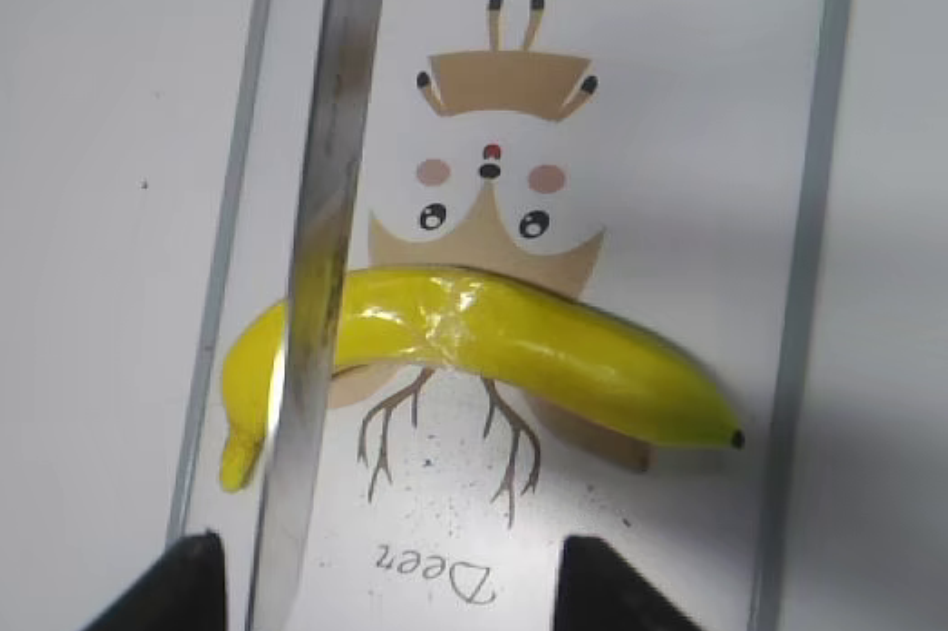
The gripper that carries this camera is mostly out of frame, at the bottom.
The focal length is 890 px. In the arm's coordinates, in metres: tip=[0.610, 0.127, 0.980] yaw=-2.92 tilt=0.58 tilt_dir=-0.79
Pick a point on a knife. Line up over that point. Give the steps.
Knife: at (269, 570)
Spot straight below the gripper: (572, 533)
Error right in the image: about -0.115 m
Error up in the image: about -0.018 m
Image right, in the arm's axes = (cos(yaw), sin(yaw)) = (cos(-2.92), sin(-2.92)) = (-0.976, -0.220)
Image up, in the arm's axes = (-sin(yaw), cos(yaw)) = (0.220, -0.976)
Move = error right * image right + error up * image up = -0.115 * (-0.976, -0.220) + (-0.018) * (0.220, -0.976) = (0.108, 0.043) m
New position = tip + move = (0.610, 0.127) + (0.108, 0.043) = (0.718, 0.170) m
Distance to move = sqrt(0.108^2 + 0.043^2) = 0.116 m
Already lined up (within 0.02 m)? 0.116 >= 0.02, so no
